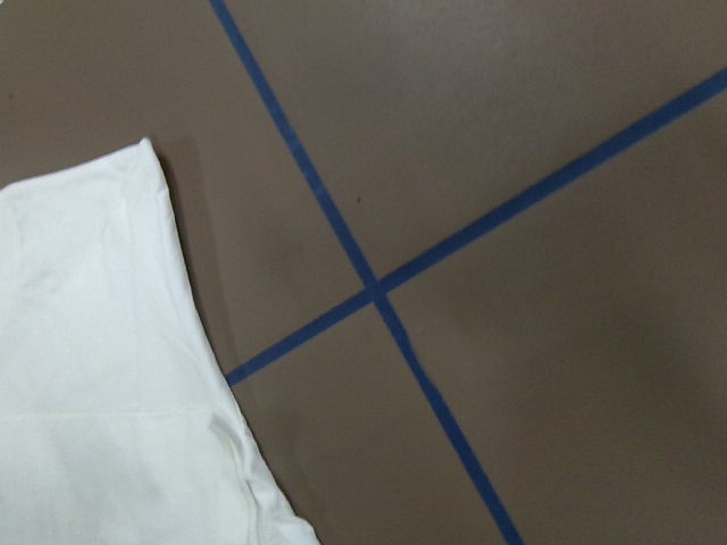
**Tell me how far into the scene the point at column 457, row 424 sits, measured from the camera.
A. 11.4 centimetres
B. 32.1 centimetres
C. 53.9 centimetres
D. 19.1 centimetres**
B.

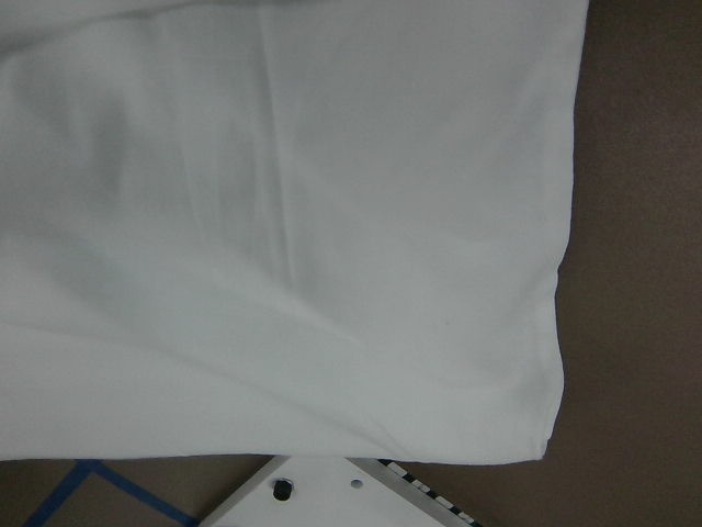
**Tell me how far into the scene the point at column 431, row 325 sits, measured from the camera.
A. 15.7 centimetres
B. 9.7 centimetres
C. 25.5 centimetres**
C.

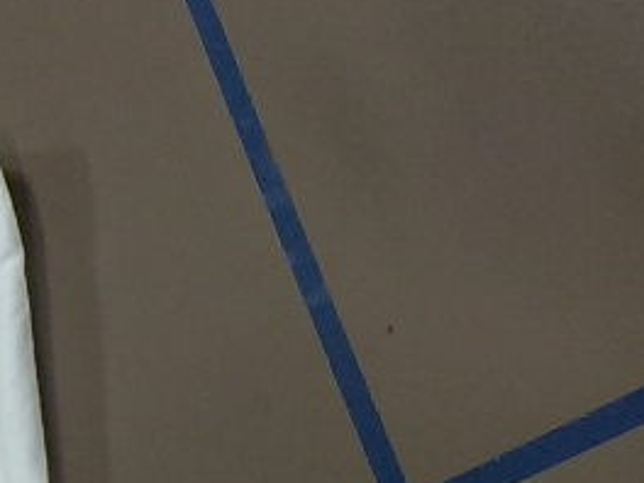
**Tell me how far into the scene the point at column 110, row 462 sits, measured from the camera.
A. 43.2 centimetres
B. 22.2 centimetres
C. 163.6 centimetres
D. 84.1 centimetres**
A.

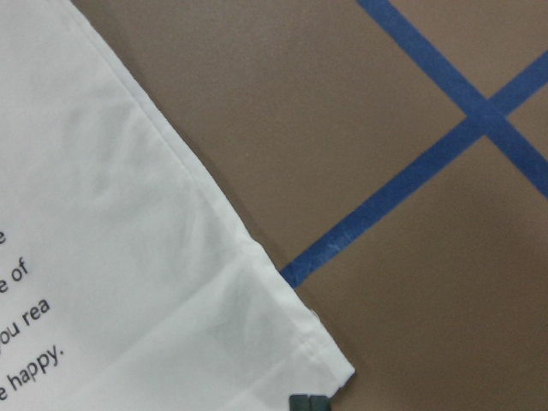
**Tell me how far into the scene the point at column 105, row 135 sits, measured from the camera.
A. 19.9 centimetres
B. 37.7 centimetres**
A.

